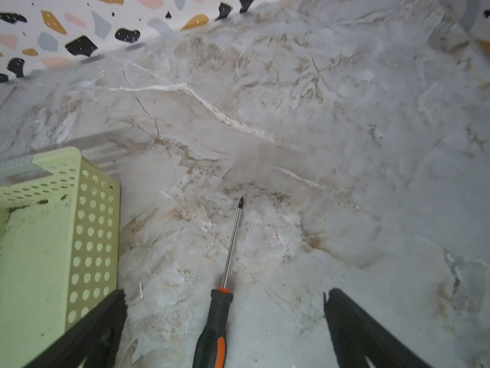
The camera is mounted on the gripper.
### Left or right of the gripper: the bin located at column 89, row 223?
Left

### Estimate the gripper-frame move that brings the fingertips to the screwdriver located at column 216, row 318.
8 millimeters to the left / 124 millimeters down / 68 millimeters forward

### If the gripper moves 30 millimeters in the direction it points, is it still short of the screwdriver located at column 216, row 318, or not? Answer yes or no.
Yes

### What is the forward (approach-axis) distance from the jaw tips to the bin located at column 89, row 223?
Approximately 122 millimeters

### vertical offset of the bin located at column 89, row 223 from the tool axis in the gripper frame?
52 millimeters down

